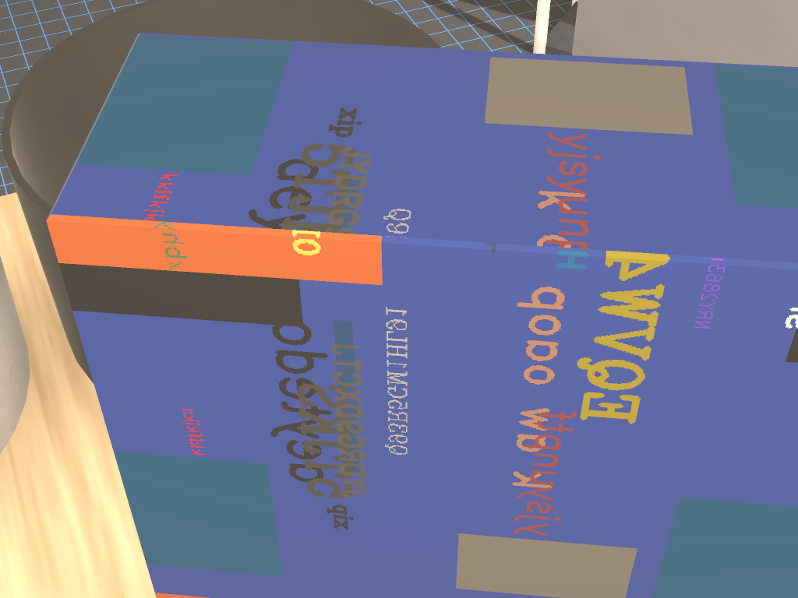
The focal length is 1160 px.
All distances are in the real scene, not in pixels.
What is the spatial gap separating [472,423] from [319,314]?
0.129ft

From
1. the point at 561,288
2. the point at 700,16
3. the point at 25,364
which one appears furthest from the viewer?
the point at 700,16

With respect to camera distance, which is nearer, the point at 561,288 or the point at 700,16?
the point at 561,288

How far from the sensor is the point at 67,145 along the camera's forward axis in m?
0.476

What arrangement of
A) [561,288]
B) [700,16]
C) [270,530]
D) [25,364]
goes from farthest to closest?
1. [700,16]
2. [25,364]
3. [270,530]
4. [561,288]

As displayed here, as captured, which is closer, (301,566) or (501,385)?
(501,385)

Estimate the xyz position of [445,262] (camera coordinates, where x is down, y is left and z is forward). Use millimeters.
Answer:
(-6, -8, 194)

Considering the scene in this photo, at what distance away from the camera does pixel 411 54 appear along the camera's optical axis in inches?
9.11

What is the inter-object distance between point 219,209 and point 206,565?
107 millimetres

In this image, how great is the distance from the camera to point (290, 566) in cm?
26.6

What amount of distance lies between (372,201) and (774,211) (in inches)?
2.69

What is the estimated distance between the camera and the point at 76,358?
18.18 inches

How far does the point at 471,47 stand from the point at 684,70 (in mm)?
1638

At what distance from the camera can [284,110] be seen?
21.8 centimetres

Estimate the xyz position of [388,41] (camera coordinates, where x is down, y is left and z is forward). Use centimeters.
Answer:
(-10.7, 0.4, 48.0)

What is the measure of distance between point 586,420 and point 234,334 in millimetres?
68

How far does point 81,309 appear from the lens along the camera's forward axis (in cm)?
21.2

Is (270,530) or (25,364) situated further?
(25,364)

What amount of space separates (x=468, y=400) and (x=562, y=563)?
57 mm

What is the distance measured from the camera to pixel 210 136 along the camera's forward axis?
0.697 ft

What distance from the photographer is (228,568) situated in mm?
270

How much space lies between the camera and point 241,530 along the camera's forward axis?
0.258 m

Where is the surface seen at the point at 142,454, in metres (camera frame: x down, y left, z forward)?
(0.032, 0.054, 0.242)
